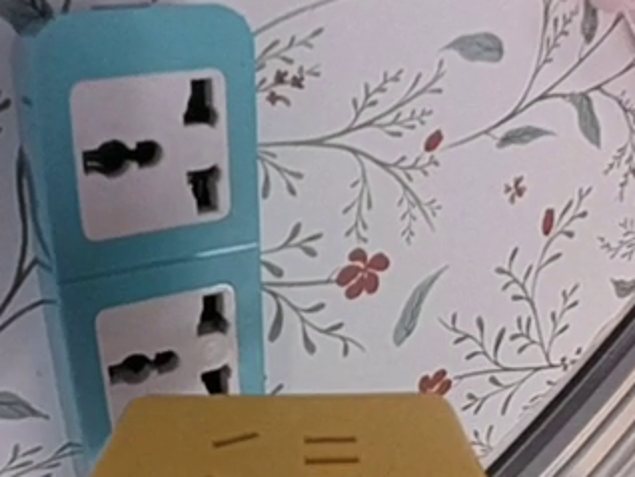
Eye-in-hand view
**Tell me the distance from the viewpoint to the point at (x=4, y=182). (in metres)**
Maybe 0.153 m.

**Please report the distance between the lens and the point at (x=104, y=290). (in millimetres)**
Looks like 142 mm.

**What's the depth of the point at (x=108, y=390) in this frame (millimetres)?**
It's 149 mm away.

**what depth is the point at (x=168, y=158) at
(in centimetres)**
It's about 14.2 cm away.

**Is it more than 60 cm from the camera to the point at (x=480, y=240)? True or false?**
False.

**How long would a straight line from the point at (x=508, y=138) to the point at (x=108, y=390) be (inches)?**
I get 6.2 in.

